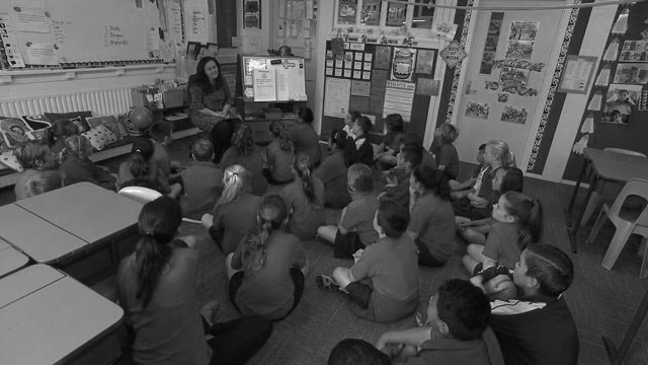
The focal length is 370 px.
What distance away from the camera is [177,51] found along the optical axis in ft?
16.1

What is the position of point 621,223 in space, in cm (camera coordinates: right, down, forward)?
(227, 31, 280)

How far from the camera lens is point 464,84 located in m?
4.70

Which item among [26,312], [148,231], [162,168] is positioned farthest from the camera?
[162,168]

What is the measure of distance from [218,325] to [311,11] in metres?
4.73

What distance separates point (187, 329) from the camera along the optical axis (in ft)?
4.65

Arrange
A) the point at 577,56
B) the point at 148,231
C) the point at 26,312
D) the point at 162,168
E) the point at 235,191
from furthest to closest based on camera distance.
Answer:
the point at 577,56
the point at 162,168
the point at 235,191
the point at 148,231
the point at 26,312

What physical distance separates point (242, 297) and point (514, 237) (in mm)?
1571

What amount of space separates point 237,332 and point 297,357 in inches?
14.1

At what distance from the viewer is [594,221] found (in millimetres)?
3607

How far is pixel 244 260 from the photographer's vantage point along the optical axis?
6.30 ft

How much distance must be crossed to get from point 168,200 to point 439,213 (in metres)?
1.68

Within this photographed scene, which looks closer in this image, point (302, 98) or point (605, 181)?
point (605, 181)

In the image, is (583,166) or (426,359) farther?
(583,166)

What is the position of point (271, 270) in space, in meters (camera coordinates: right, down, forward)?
(-0.27, 0.45, 1.87)

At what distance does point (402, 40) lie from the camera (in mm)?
4781

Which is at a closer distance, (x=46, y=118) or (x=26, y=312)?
(x=26, y=312)

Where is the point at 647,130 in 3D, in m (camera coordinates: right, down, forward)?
(3.62, -0.58, 4.10)

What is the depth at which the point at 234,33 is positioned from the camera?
5391mm

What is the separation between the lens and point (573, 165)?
14.7 ft

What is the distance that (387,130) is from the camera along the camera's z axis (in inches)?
169

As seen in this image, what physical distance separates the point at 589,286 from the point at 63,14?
5.21 meters

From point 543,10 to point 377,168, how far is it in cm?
262
